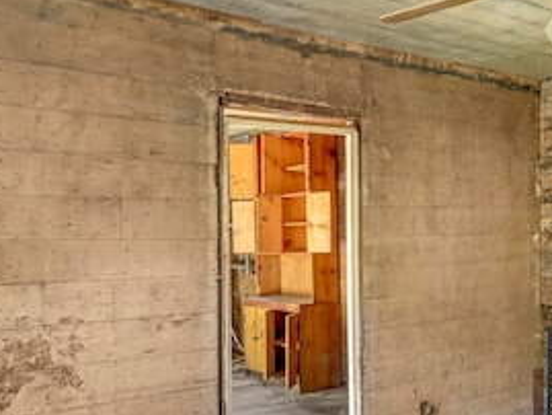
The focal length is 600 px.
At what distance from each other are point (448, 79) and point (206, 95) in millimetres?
1841

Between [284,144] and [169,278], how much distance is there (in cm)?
380

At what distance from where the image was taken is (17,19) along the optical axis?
300 cm

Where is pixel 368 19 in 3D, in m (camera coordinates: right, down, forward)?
(0.54, -1.06, 3.41)

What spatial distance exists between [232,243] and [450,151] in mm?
3767

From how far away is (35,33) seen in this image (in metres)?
3.03

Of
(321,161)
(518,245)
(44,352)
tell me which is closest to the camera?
(44,352)

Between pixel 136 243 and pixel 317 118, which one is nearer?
pixel 136 243

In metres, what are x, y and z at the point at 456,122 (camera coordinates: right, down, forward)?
(1.33, -0.62, 4.27)

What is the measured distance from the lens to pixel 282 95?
12.0 feet

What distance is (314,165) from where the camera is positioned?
6.37 meters

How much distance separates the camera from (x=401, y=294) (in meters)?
4.00

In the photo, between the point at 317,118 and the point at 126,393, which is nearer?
the point at 126,393

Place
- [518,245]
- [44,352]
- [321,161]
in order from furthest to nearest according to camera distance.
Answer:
1. [321,161]
2. [518,245]
3. [44,352]

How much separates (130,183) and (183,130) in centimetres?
40

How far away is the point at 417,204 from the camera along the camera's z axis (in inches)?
161

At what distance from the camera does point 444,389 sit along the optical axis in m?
4.11

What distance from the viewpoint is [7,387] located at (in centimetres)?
291

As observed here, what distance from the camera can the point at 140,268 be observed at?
3.21 metres

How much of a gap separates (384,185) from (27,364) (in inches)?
90.1

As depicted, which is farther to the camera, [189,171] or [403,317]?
[403,317]

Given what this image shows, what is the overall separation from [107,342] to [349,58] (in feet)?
7.25

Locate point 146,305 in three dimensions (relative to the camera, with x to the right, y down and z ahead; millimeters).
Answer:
(-634, 503, 3217)
